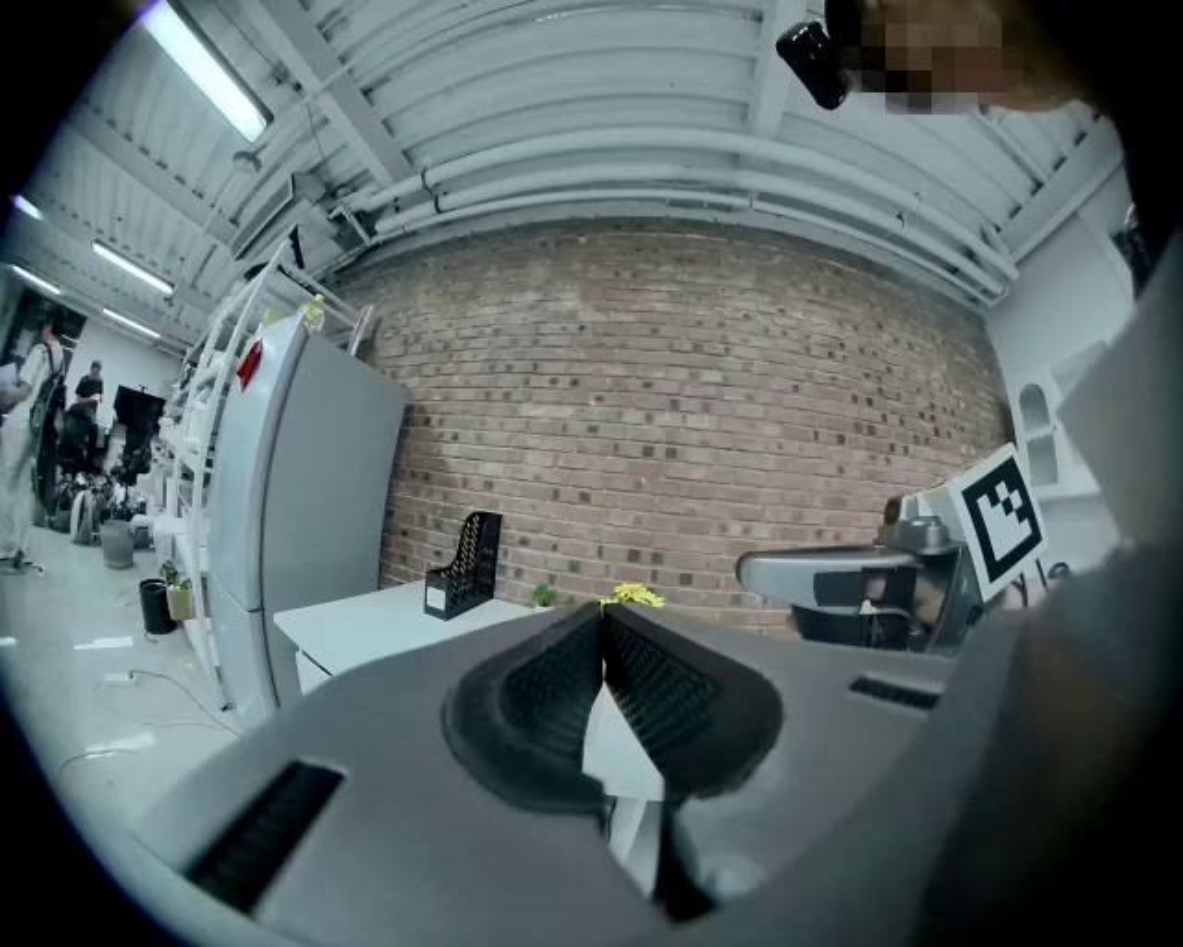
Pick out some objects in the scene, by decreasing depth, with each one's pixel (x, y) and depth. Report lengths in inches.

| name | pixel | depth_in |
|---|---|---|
| green potted plant | [542, 596] | 32.7 |
| yellow flower | [629, 592] | 29.2 |

